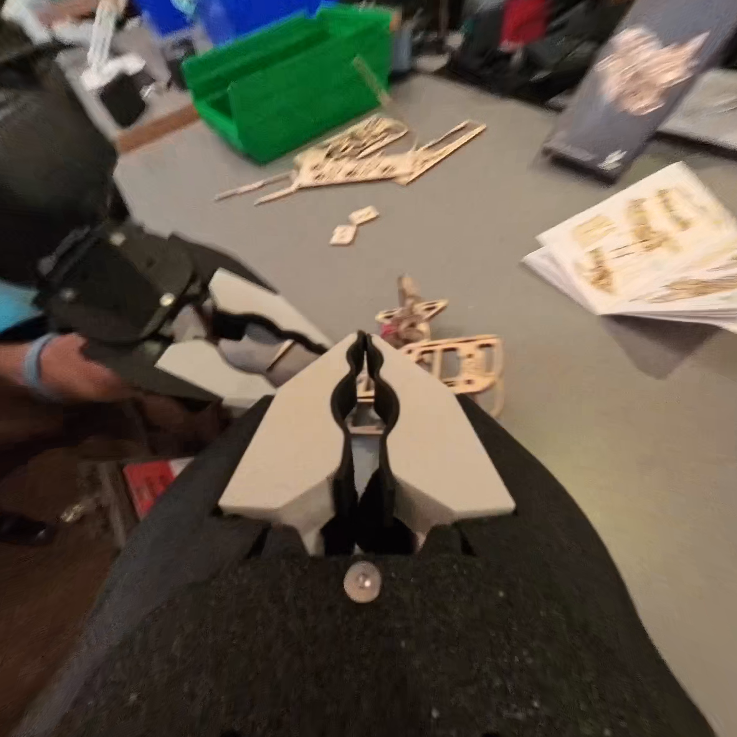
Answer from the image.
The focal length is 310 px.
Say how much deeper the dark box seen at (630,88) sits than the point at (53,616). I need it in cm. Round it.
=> about 16 centimeters
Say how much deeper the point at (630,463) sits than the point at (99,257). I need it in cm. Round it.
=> about 4 centimeters
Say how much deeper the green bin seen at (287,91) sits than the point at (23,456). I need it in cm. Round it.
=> about 25 centimeters
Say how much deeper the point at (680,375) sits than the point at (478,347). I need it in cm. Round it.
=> about 5 centimeters
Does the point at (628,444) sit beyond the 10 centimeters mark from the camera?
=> yes
